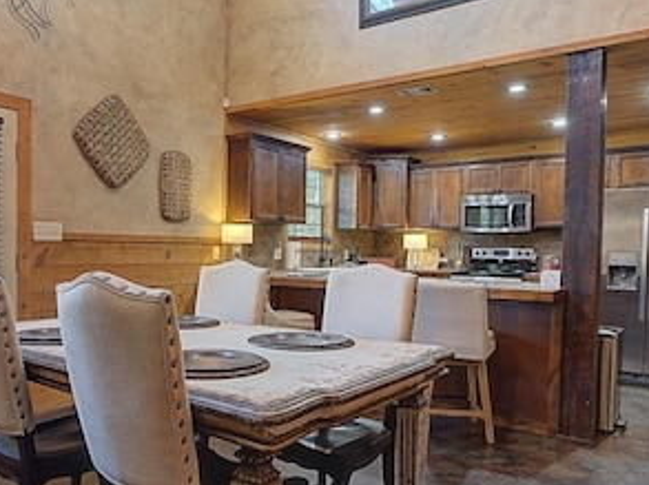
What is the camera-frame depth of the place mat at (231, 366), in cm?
181.1
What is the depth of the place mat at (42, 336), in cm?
241.4
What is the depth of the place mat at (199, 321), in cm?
279.6
